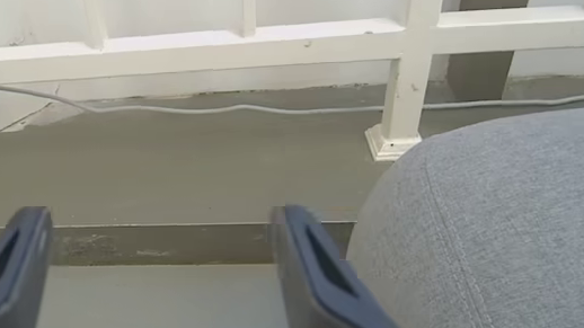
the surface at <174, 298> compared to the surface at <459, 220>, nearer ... the surface at <459, 220>
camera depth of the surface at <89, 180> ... 76.5cm
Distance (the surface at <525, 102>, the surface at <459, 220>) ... 65.3cm
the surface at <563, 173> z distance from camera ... 37.0cm
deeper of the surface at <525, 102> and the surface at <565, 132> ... the surface at <525, 102>
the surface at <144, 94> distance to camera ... 94.3cm
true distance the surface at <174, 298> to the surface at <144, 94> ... 40.4cm
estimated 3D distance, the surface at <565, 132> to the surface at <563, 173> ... 4.9cm
